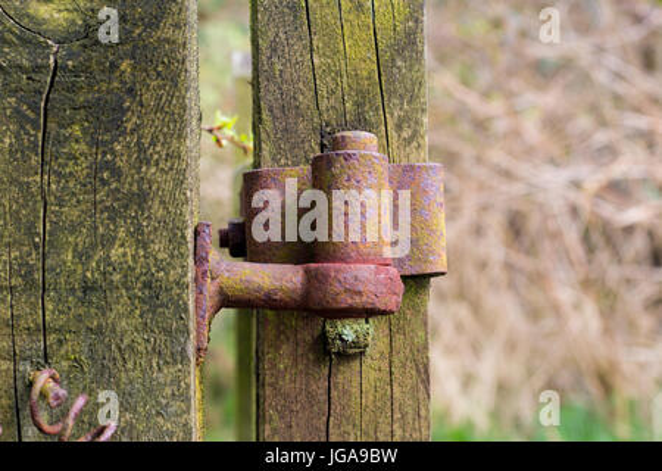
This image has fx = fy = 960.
What would a ruler say the rusted metal bracket near [325, 258] is, lengthwise?
(A) 111 millimetres
(B) 198 millimetres
(C) 351 millimetres
(D) 63 millimetres
(A) 111 millimetres
What's the minimum gripper opening that fits around the moss-covered bolt head near [347, 336]?
(A) 21 millimetres
(B) 39 millimetres
(A) 21 millimetres
How far from the camera would you say the rusty bolt near [355, 142] is?
(A) 820 millimetres
(B) 416 millimetres
(C) 211 millimetres
(B) 416 millimetres
